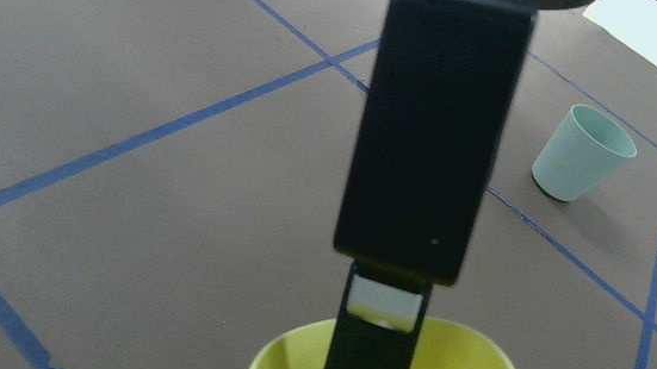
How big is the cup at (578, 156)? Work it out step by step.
True span ≈ 10.5 cm
Edge pixels: (544, 191), (614, 121)
Apparent span = √((614 - 544)² + (191 - 121)²) = 99 px
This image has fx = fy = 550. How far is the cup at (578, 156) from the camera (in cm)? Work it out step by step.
Distance from the camera = focal length × true span / apparent span = 550 × 10.5 / 99 = 58.3 cm
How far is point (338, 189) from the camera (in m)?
0.454
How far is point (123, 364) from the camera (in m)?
0.287
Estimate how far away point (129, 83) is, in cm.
43.8
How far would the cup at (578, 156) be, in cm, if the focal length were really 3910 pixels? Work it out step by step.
Distance from the camera = focal length × true span / apparent span = 3910 × 10.5 / 99 = 414.7 cm
